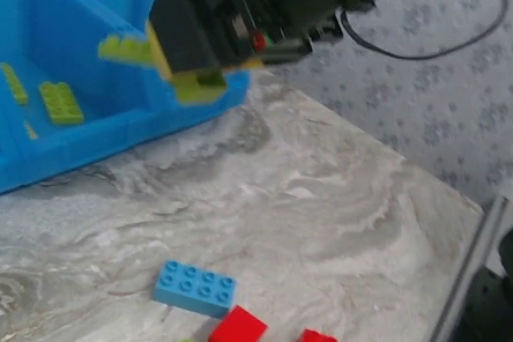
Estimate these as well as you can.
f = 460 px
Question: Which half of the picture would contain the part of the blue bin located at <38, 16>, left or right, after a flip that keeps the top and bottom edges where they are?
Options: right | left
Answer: right

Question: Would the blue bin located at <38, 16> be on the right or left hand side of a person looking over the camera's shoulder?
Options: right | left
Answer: left

